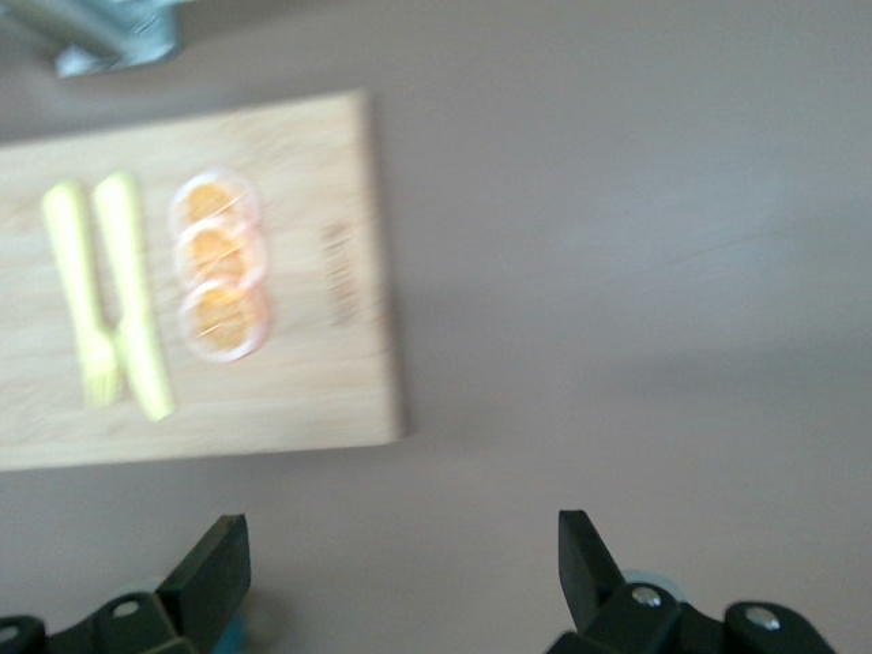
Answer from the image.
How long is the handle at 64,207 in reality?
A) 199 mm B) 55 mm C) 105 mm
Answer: C
